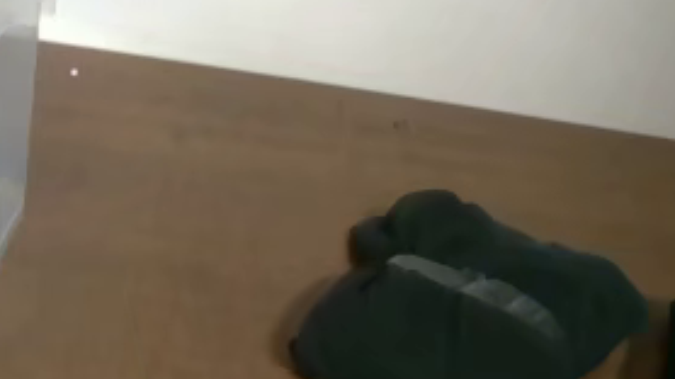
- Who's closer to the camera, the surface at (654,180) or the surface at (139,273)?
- The surface at (139,273).
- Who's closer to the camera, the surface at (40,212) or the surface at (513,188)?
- The surface at (40,212).
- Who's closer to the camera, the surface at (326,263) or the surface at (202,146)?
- The surface at (326,263).
